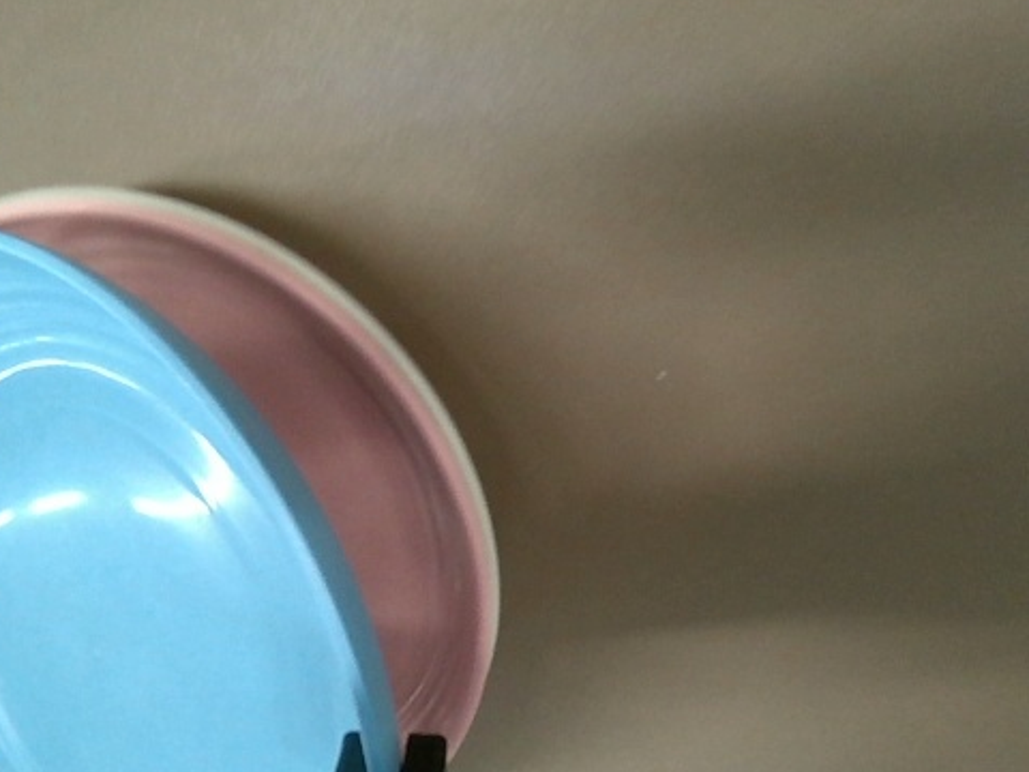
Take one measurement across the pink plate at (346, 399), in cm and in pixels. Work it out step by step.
True size ≈ 15.2 cm
Opposite edges: (98, 189), (491, 645)
Apparent size = √((491 - 98)² + (645 - 189)²) = 602 px
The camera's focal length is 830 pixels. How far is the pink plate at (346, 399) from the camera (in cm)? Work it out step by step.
Depth = focal length × true size / apparent size = 830 × 15.2 / 602 = 21.0 cm
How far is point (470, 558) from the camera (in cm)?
21.6
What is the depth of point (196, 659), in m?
0.181
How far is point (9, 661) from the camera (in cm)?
20.1
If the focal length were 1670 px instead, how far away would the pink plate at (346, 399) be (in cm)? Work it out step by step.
Depth = focal length × true size / apparent size = 1670 × 15.2 / 602 = 42.2 cm
